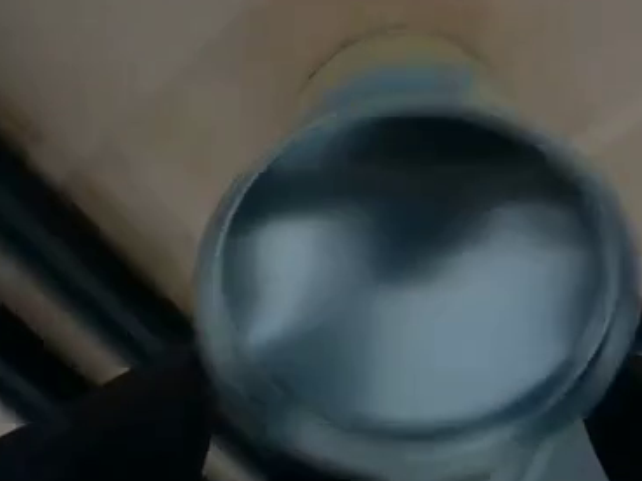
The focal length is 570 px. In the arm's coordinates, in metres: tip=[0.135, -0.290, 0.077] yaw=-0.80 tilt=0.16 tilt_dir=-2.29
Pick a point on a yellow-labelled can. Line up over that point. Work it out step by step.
Yellow-labelled can: pixel (414, 281)
Going straight down, the gripper lands at: (406, 367)
Gap right in the picture ~ -0.001 m
Gap up in the picture ~ 0.026 m
Picture right, in the arm's axes = (cos(yaw), sin(yaw)) = (cos(-0.80), sin(-0.80)) = (0.697, -0.717)
Picture up, in the arm's axes = (-sin(yaw), cos(yaw)) = (0.717, 0.697)
Move = gap right * picture right + gap up * picture up = -0.001 * (0.697, -0.717) + 0.026 * (0.717, 0.697) = (0.018, 0.019) m
New position = tip + move = (0.135, -0.290) + (0.018, 0.019) = (0.153, -0.271) m
Length of the move = sqrt(0.018**2 + 0.019**2) = 0.026 m
Already lined up (within 0.02 m)? 0.026 >= 0.02, so no
